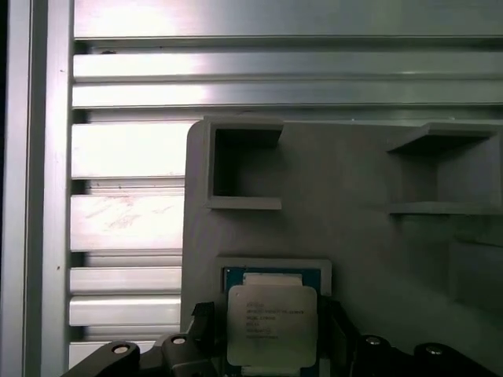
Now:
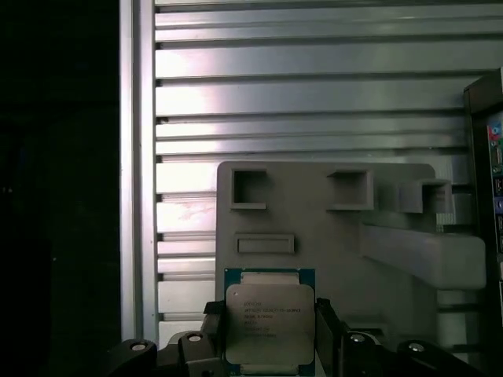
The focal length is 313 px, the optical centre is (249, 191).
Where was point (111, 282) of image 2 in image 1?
hidden
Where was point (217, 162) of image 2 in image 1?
[187, 123]
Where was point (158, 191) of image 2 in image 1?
[75, 174]
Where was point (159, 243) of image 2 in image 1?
[72, 271]
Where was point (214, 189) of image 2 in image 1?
[179, 173]
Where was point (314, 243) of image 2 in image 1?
[366, 275]
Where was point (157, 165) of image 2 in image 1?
[75, 127]
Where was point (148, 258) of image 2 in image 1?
[51, 301]
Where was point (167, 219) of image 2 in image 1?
[90, 226]
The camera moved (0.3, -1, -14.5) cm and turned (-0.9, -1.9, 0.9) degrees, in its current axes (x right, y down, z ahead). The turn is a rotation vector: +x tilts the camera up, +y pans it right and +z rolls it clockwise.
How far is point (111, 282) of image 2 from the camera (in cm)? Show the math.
Same point in image 1: hidden, so can't triangulate
Estimated depth: about 113.6 cm
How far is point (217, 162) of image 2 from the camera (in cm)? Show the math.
Same point in image 1: (187, 123)
Lens distortion: small
Corrected for the turn = (187, 123) rotated by (0.9, 1.9, -0.9) degrees = (196, 119)
Disparity in y = 119 - 162 = -43 px
Pixels from centre = 119 - 191 = -72 px
Depth = (focal length * move down - pixels from centre * move ahead) / disparity = (313 * (-1) - (-72) * (-14.5)) / (-43) = (-313 - 1044) / (-43) = -1357 / (-43) = 31.6 cm
